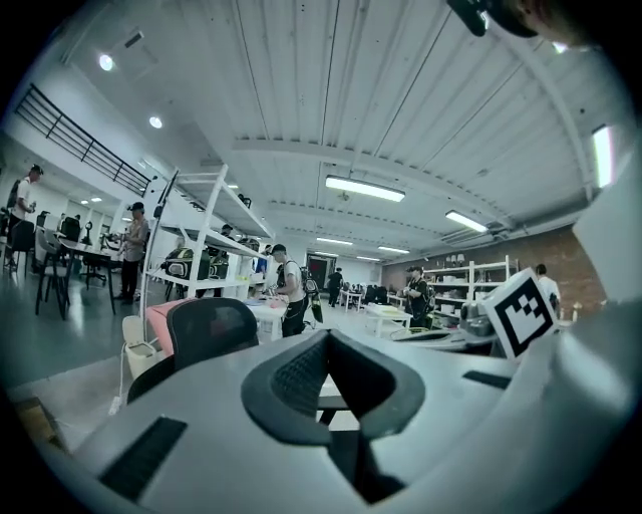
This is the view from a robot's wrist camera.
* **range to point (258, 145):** 1.70 m
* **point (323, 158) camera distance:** 1.77 m
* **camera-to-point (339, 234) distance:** 4.76 m
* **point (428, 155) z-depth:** 1.57 m
